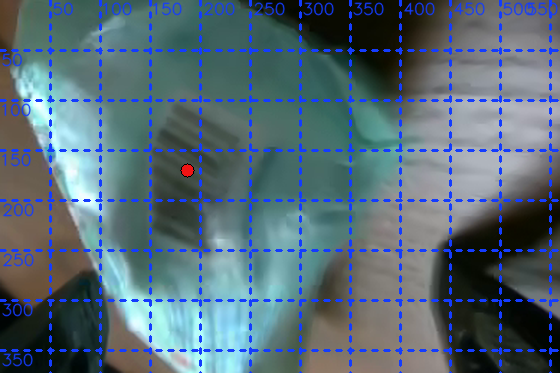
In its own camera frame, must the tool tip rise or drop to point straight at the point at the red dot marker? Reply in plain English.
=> To point straight at the point at the red dot marker, the robot's hand shifts in its camera picture up.
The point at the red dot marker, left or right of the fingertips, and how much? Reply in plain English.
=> For the fingers to line up with the point at the red dot marker, the hand should shift 1.0 cm left.
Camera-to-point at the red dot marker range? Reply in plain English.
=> The distance between the camera and the point at the red dot marker comes out to 7.0 cm.
